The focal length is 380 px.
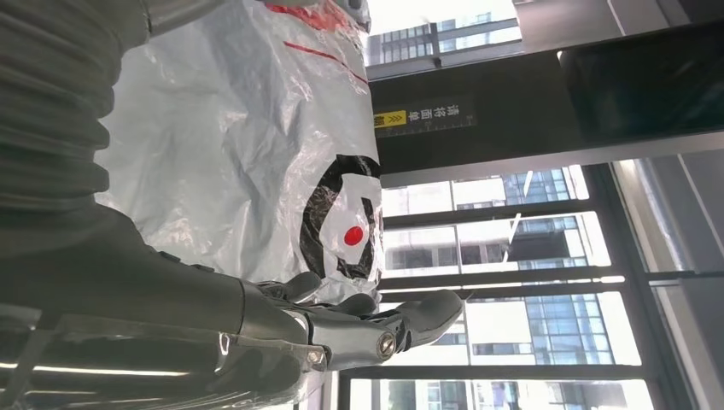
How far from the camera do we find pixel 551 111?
0.422 metres

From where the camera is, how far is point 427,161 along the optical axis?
17.70 inches

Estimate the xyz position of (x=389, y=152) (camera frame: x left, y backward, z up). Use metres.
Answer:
(-0.036, -0.468, 0.063)

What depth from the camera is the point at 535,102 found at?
431mm

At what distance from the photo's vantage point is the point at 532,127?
16.63 inches

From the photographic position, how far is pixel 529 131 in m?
0.422

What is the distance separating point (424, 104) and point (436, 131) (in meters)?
0.043

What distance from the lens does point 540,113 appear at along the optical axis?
0.426 metres

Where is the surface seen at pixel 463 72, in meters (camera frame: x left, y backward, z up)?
(-0.129, -0.475, 0.165)

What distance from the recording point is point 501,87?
451 millimetres

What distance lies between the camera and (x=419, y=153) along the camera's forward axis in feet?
1.494

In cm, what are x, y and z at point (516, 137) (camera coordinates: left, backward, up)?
(-17.5, -42.5, 7.4)

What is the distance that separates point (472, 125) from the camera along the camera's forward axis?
1.464ft
